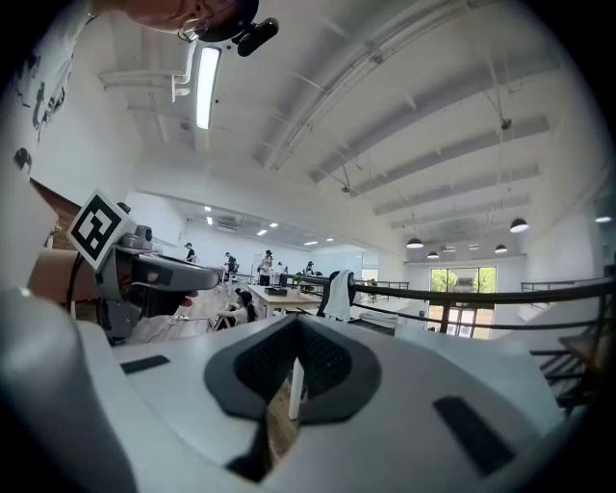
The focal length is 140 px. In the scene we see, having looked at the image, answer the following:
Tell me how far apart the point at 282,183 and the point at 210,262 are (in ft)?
14.111

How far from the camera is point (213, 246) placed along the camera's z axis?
5.351 meters

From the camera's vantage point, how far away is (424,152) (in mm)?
2248

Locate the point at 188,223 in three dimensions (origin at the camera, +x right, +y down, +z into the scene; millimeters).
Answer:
(-4746, -883, 5015)

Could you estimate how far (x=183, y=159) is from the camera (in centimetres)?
239.2

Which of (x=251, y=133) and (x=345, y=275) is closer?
(x=345, y=275)

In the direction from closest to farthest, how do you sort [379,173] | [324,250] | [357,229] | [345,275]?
1. [345,275]
2. [379,173]
3. [357,229]
4. [324,250]

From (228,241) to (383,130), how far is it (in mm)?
6122

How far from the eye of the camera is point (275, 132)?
2.273 meters

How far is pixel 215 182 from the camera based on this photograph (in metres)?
2.740

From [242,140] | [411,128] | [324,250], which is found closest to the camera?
[411,128]

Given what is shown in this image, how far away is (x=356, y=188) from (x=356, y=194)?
18.0 centimetres

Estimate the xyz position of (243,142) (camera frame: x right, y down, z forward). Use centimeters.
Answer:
(-123.9, -212.8, 252.5)

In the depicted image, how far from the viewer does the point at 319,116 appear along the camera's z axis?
5.788 ft

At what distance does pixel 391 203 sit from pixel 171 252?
8.159 m

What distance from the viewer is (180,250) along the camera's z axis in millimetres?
4572

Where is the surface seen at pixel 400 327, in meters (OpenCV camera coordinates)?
(0.712, 0.605, 0.862)

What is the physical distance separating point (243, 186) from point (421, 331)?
12.158 feet

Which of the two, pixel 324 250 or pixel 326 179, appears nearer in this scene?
pixel 326 179

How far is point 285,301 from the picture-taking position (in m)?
1.565

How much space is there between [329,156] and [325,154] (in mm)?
107

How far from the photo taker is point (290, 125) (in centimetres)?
193.5

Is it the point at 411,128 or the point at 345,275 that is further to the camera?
the point at 411,128
